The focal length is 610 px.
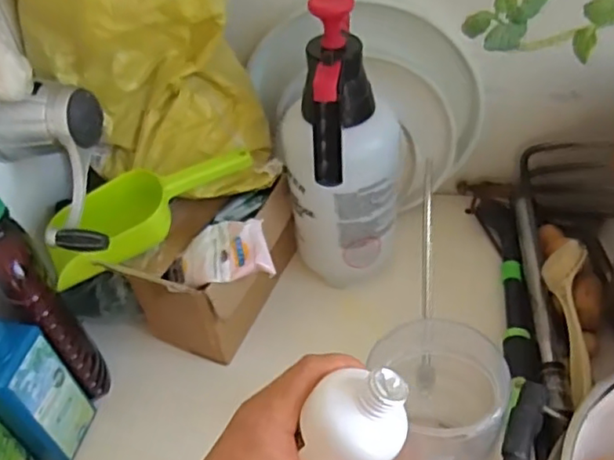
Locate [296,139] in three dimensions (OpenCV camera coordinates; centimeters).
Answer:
(-1.1, -9.4, 64.6)

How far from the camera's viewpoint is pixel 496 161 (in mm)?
784

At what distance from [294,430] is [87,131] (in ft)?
1.245

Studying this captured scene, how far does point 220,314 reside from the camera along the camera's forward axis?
0.618 metres

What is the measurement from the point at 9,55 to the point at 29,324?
23.5 cm

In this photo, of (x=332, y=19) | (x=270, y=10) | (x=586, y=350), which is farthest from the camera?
(x=270, y=10)

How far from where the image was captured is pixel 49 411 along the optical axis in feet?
1.870

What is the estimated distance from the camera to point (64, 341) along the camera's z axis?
1.934 feet

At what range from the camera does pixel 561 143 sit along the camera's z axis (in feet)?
2.457

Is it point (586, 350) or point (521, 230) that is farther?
point (521, 230)

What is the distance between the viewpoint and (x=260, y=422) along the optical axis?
332 mm

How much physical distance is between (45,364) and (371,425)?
1.198ft

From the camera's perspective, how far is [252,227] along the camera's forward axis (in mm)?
620

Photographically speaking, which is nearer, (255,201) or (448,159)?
(255,201)

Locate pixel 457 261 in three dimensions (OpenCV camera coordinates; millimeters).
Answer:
(190, 40, 769)

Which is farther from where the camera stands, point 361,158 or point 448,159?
point 448,159

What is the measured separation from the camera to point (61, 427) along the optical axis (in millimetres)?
591

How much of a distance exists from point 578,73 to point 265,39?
14.30 inches

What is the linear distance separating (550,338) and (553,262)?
83 mm

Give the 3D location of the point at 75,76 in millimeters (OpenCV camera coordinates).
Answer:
(-232, -154, 631)

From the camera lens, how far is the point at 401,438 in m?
0.332

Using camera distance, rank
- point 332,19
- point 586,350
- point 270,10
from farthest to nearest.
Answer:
point 270,10, point 586,350, point 332,19

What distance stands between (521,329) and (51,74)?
55.1 cm
